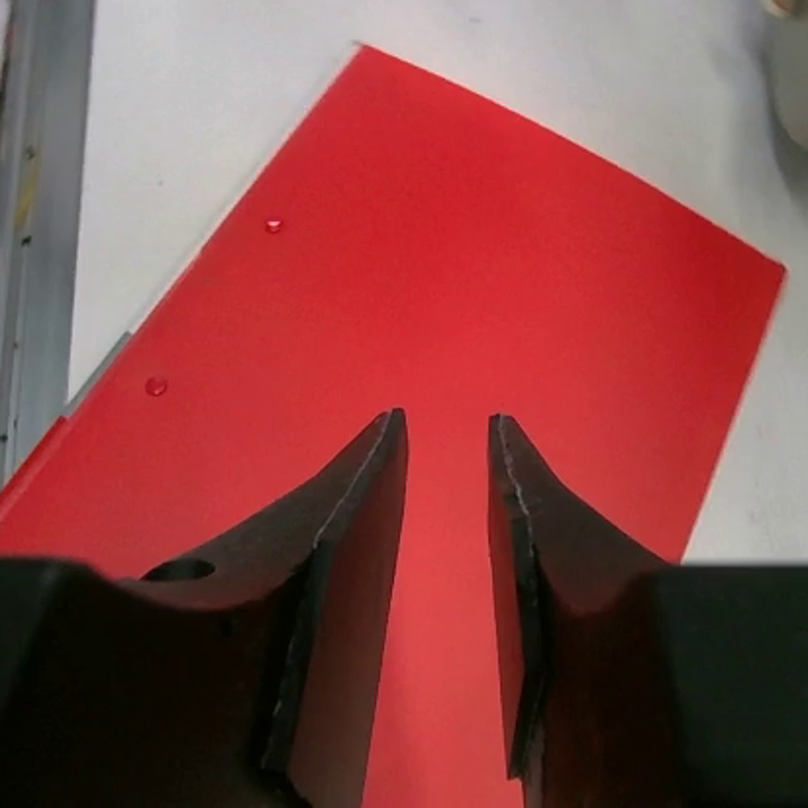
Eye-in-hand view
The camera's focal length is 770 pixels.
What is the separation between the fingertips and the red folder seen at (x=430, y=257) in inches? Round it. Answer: 8 in
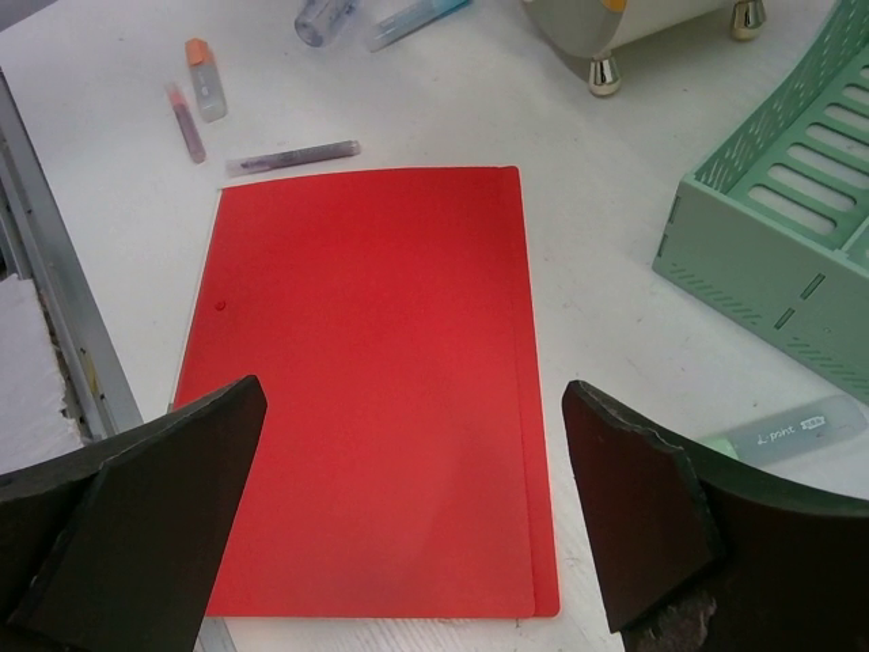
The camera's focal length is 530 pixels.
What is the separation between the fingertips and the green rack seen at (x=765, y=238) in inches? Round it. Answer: 9 in
